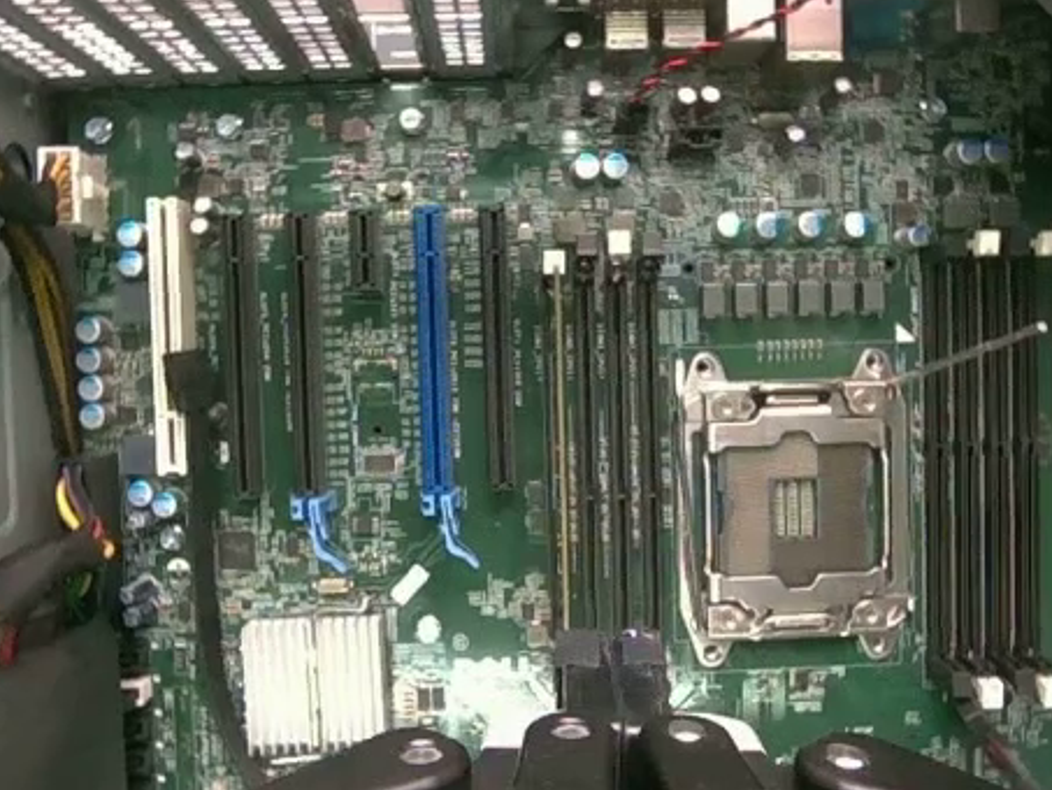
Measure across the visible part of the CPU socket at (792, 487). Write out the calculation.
Physical span ≈ 8.4 cm
Edges: (788, 381), (798, 638)
Span in pixels = √((798 − 788)² + (638 − 381)²) = 257 px
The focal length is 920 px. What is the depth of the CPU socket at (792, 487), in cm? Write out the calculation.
Distance = focal length × physical span ÷ span in pixels = 920 × 8.4 ÷ 257 = 30.1 cm
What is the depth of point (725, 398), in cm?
29.4
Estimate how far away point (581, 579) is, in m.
0.298
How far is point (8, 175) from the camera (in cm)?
23.0
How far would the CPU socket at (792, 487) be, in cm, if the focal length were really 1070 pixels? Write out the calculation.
Distance = focal length × physical span ÷ span in pixels = 1070 × 8.4 ÷ 257 = 35.0 cm
